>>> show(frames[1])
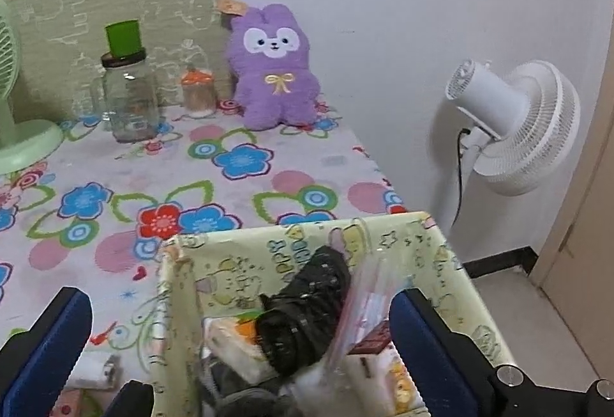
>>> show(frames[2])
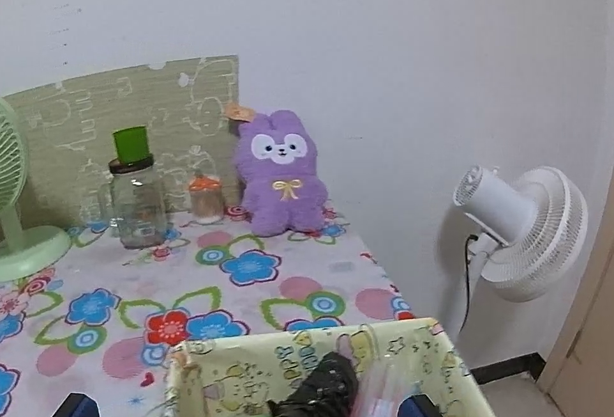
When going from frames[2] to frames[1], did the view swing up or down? down
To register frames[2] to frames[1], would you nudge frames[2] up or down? up
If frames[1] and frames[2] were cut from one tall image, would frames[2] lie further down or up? up
